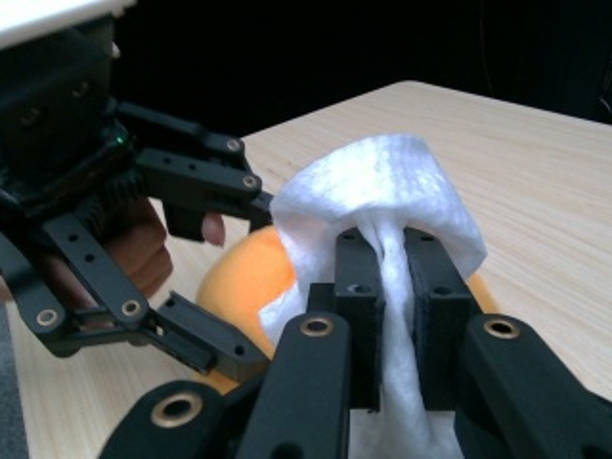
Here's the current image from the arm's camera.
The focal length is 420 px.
Could you figure out which of the white wipe near [387, 192] and point [461, 414] is farther away? Answer: That's the white wipe near [387, 192].
Need depth of point [551, 226] from the camera. Roughly is fine. Answer: Depth: 13 in.
Which of point [435, 180] or point [23, 180] is the shorter distance from the camera? Answer: Point [435, 180] is the nearer one.
which of point [456, 339] and point [111, 173] does the camera see from farther away Answer: The more distant is point [111, 173].
